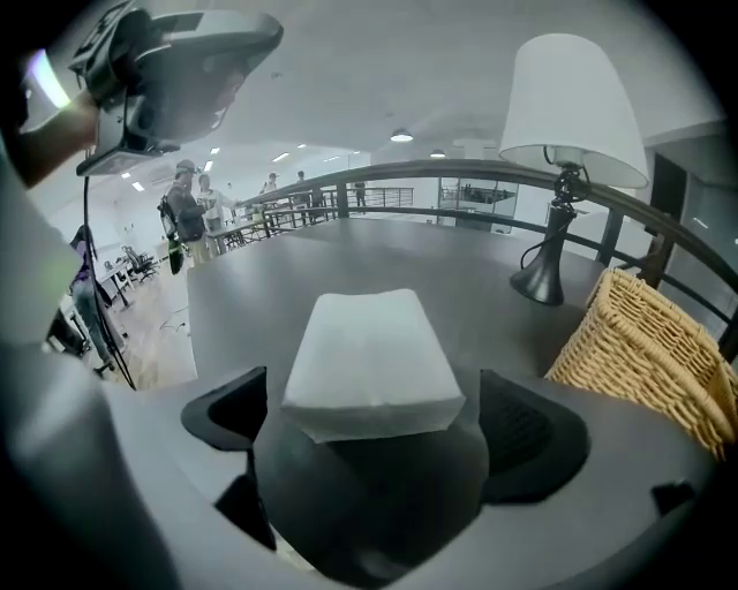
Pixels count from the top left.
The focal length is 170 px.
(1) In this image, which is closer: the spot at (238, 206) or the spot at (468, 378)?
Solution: The spot at (468, 378), I think.
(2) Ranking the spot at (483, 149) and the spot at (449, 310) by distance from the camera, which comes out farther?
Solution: the spot at (483, 149)
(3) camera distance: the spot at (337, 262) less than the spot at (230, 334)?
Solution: no
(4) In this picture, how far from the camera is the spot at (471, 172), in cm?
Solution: Somewhere near 59.1 cm.
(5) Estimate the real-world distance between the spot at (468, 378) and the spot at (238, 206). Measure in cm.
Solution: Straight line: 327.3 cm.
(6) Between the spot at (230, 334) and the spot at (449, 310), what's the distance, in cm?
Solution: Roughly 29.6 cm in a straight line.
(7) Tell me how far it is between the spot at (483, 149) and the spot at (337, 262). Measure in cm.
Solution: My estimate is 709.9 cm.
